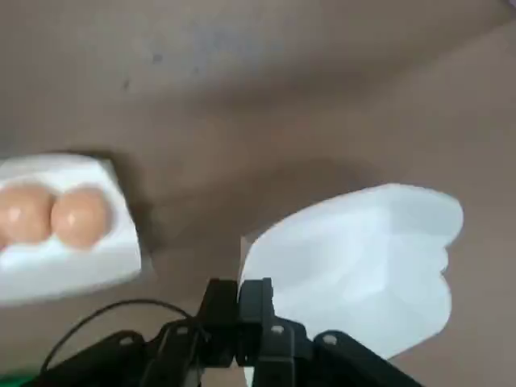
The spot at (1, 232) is 0.028 metres above the tabletop.
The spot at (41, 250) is 0.017 metres above the tabletop.
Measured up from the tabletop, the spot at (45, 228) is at 0.028 metres.
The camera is 0.287 metres above the tabletop.
